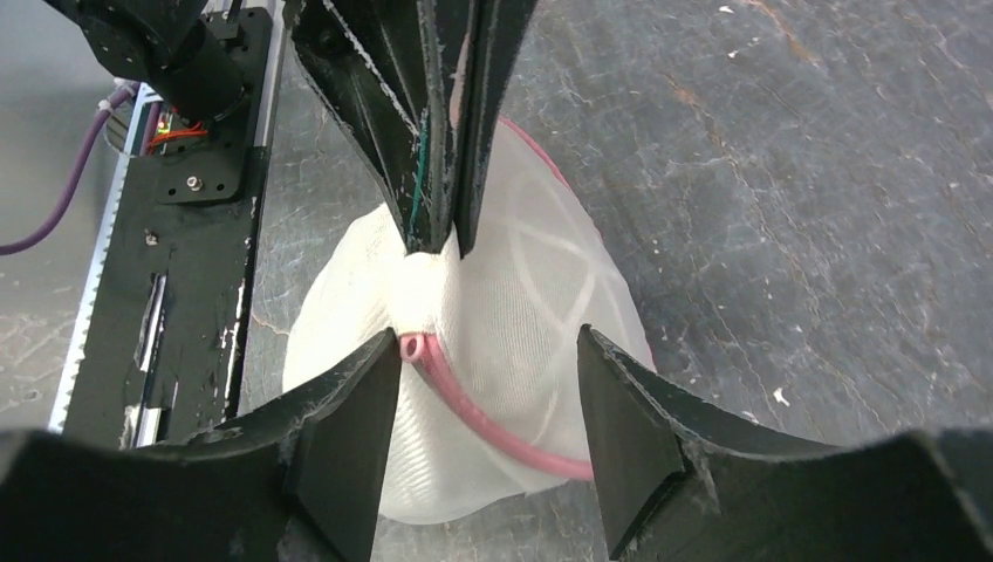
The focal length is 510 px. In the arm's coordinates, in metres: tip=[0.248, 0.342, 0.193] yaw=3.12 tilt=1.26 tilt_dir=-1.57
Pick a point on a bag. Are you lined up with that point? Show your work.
Bag: at (487, 310)
Where the gripper would land if lowered vertically: (489, 341)
Gap right in the image ≈ -0.001 m
Gap up in the image ≈ 0.011 m
Image right, in the arm's axes = (cos(yaw), sin(yaw)) = (cos(3.12), sin(3.12)) = (-1.000, 0.022)
Image up, in the arm's axes = (-sin(yaw), cos(yaw)) = (-0.022, -1.000)
Move = gap right × image right + gap up × image up = -0.001 × (-1.000, 0.022) + 0.011 × (-0.022, -1.000) = (0.001, -0.011) m
Goal = tip + move = (0.248, 0.342) + (0.001, -0.011) = (0.249, 0.331) m
Length of the move = √(0.001² + (-0.011)²) = 0.011 m
Lined up (within 0.02 m)? 0.011 < 0.02, so yes
